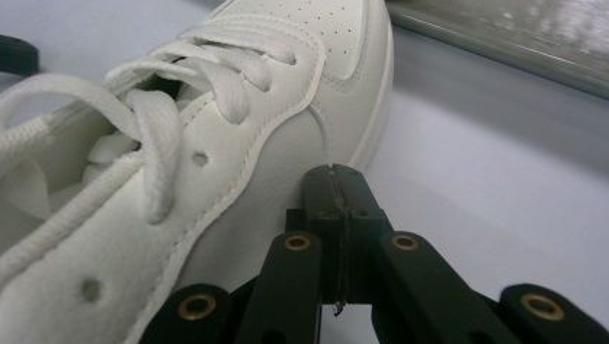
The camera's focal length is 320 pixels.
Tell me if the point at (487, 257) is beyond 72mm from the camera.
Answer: yes
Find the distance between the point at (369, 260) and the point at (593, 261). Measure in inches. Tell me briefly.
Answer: From the point at (369, 260) to the point at (593, 261) it is 4.5in.
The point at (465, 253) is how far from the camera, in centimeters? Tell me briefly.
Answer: The distance from the camera to the point at (465, 253) is 13.4cm.
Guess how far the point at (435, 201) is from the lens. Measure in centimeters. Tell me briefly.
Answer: The depth of the point at (435, 201) is 14.6cm.
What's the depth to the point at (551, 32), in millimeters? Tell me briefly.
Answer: The camera sees the point at (551, 32) at a depth of 178mm.
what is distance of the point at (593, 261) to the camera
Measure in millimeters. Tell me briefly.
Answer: The point at (593, 261) is at a depth of 127mm.
